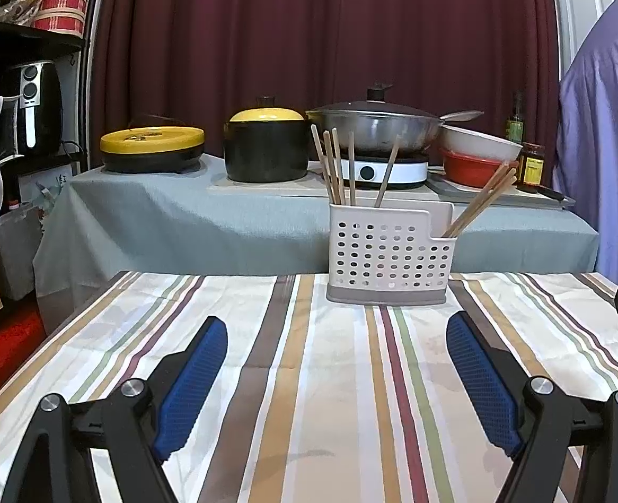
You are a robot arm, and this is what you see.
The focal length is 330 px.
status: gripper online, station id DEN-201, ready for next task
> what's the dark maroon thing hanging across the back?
it's a curtain.
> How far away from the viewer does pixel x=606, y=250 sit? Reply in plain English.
Estimated at 57.0 centimeters.
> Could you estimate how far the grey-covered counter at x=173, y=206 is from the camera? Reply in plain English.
Looks like 63.1 centimeters.
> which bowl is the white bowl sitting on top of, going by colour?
red
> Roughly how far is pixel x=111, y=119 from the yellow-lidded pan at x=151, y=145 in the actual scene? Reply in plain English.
They're about 55.3 centimeters apart.
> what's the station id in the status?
it's DEN-201
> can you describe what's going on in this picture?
a gripper with two blue-padded fingers is facing a table covered with a striped cloth, where a pale holder full of holes has some wooden sticks in it. behind it, pots, a big lidded pan and some bowls sit on a surface draped in blue-grey cloth. a dark maroon curtain hangs at the back.
